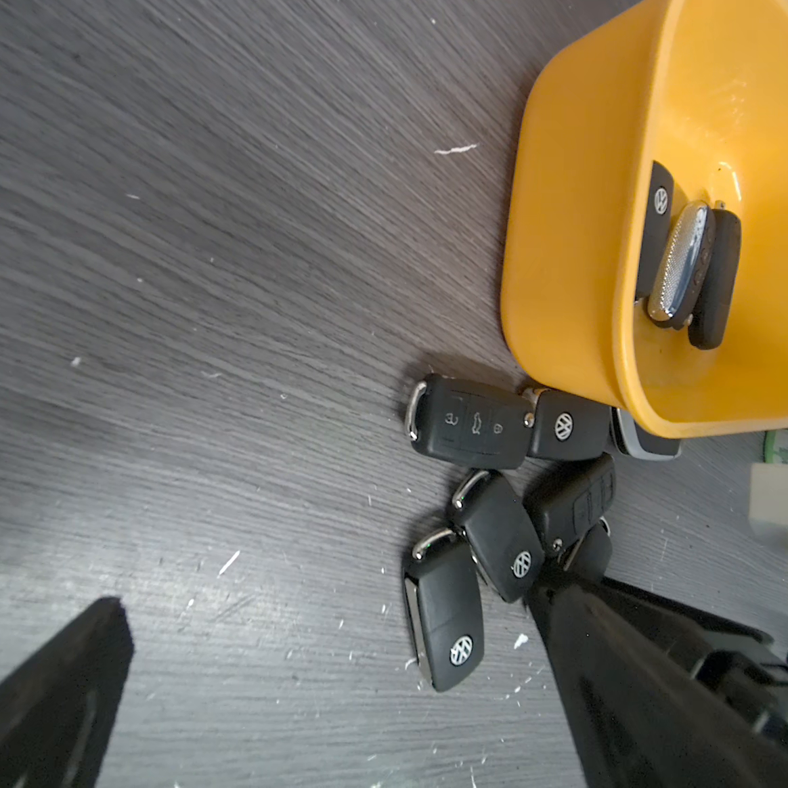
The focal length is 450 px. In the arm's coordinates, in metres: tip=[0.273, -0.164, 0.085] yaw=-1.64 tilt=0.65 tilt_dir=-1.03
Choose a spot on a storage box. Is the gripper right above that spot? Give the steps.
Storage box: at (568, 222)
Where the gripper would land: (224, 503)
Offset right in the picture: about 0.121 m
Offset up in the picture: about 0.092 m
Picture right, in the arm's axes = (cos(yaw), sin(yaw)) = (cos(-1.64), sin(-1.64)) = (-0.069, -0.998)
Picture up, in the arm's axes = (-sin(yaw), cos(yaw)) = (0.998, -0.069)
Move = offset right * picture right + offset up * picture up = 0.121 * (-0.069, -0.998) + 0.092 * (0.998, -0.069) = (0.083, -0.127) m
Target = tip + move = (0.273, -0.164) + (0.083, -0.127) = (0.356, -0.291) m
Distance to move = sqrt(0.083^2 + (-0.127)^2) = 0.152 m
Lined up (within 0.02 m)? 0.152 >= 0.02, so no
